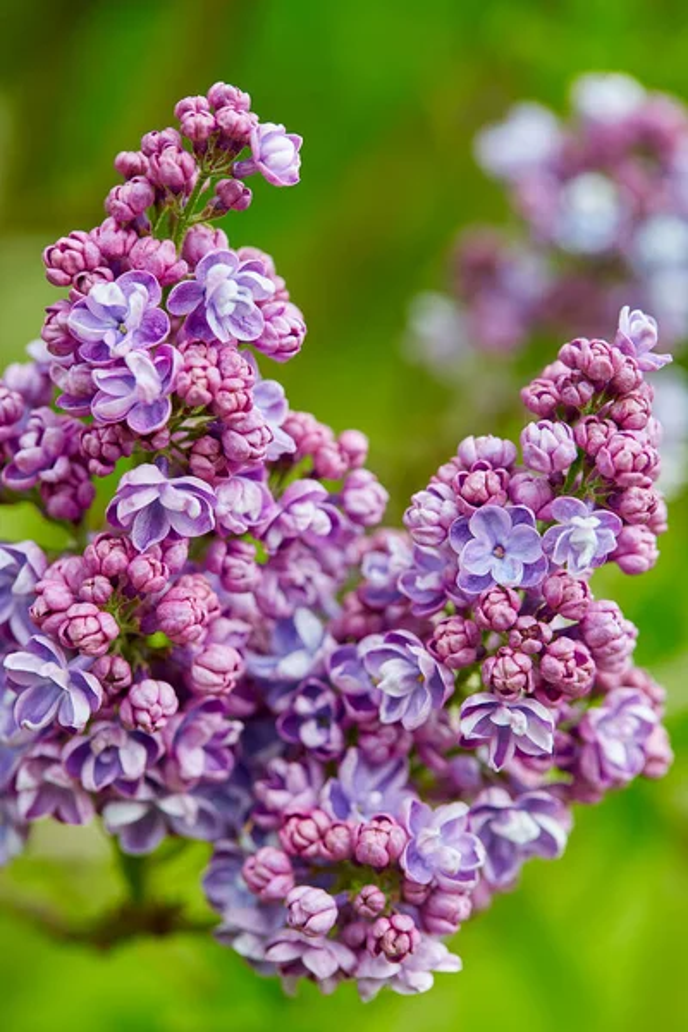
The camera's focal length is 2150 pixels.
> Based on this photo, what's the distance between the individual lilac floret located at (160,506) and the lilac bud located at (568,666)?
8.1 centimeters
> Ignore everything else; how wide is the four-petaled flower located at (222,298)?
1.9 centimeters
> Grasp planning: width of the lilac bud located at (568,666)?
0.9 centimeters
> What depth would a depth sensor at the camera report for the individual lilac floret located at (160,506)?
39.9 centimeters
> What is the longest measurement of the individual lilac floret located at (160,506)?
1.9 centimeters
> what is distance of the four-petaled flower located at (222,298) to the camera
39.5 centimeters
